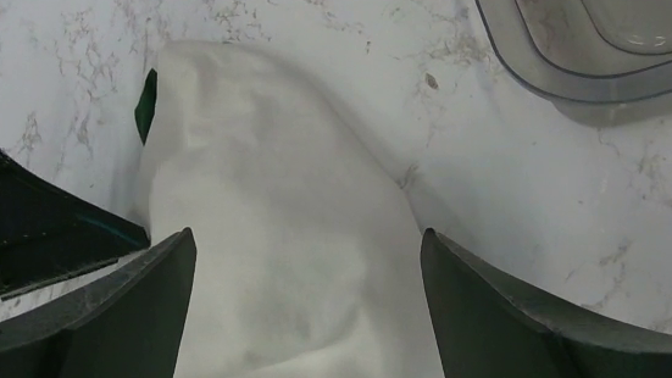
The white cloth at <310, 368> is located 10 cm from the end effector's fingertips.
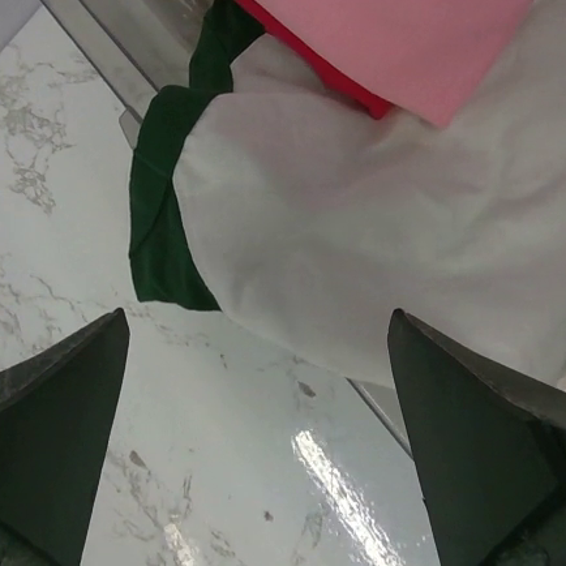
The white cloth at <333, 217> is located 8 cm from the end effector's fingertips.
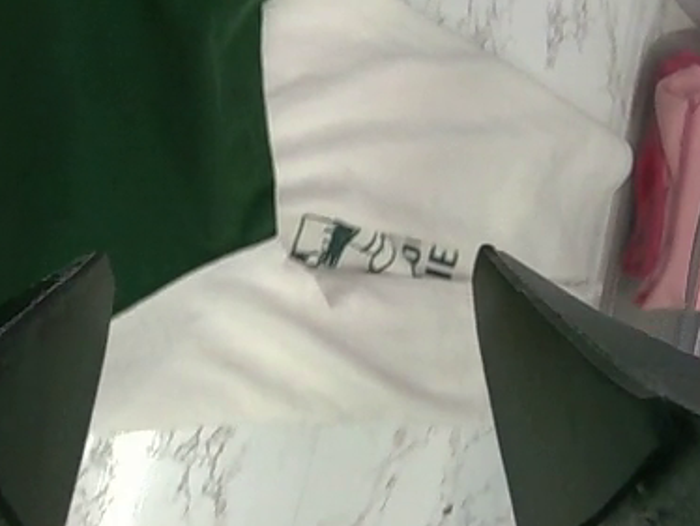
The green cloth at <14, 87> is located 18 cm from the end effector's fingertips.
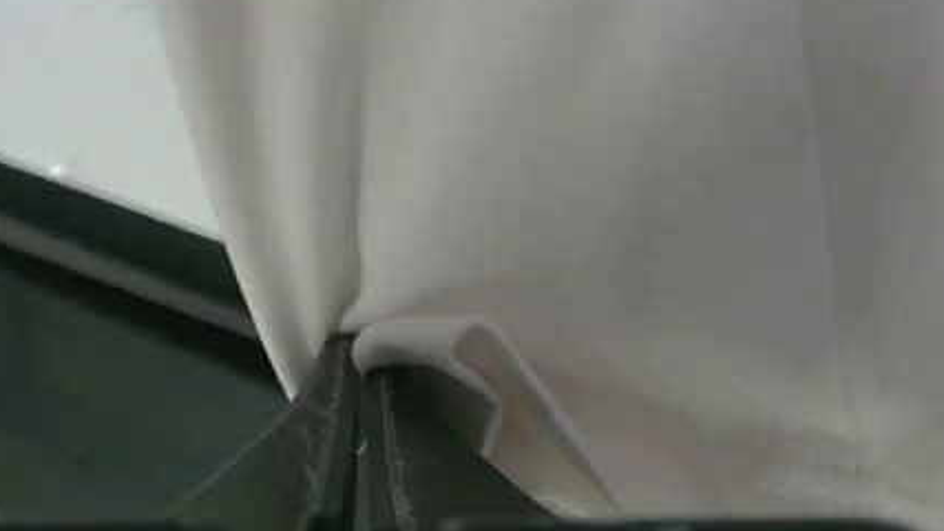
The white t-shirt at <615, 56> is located 6 cm from the end effector's fingertips.
